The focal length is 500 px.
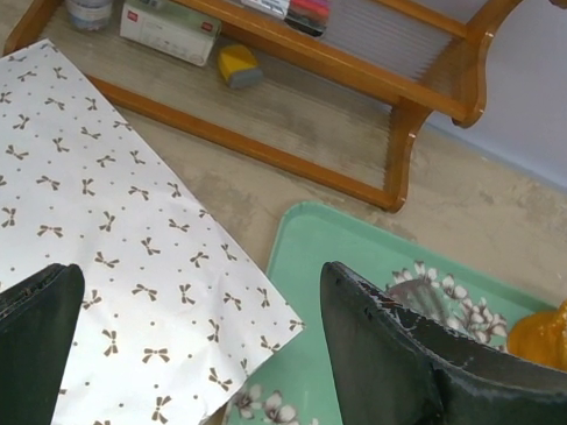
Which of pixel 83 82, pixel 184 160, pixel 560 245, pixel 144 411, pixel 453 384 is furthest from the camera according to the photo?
pixel 560 245

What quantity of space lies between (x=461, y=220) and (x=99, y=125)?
481mm

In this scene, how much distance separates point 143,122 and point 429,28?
0.348 metres

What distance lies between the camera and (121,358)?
0.323 metres

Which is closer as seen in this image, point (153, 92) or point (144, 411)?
point (144, 411)

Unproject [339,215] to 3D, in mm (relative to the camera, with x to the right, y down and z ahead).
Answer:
(64, 3, 603)

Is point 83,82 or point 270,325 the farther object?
point 83,82

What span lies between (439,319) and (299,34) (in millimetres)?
356

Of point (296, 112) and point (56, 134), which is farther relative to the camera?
point (296, 112)

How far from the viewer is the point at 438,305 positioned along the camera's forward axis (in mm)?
612

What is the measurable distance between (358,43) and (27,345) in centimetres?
49.5

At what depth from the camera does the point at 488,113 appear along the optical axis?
2.371 ft

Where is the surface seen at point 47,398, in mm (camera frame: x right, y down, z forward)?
(-57, 45, 116)

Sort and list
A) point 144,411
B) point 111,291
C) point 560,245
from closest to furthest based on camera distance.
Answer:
point 144,411 → point 111,291 → point 560,245

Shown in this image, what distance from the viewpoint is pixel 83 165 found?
0.395m

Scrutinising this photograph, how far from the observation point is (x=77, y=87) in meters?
0.451

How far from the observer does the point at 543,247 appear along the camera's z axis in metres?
0.725

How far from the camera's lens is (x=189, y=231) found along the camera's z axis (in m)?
0.403

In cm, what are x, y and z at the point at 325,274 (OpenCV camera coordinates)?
(1.1, 1.7, 14.7)

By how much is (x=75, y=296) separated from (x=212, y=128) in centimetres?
46.1

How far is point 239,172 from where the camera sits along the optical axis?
0.590 m

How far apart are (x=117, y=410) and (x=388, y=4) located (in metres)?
0.502

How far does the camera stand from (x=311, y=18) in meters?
0.500
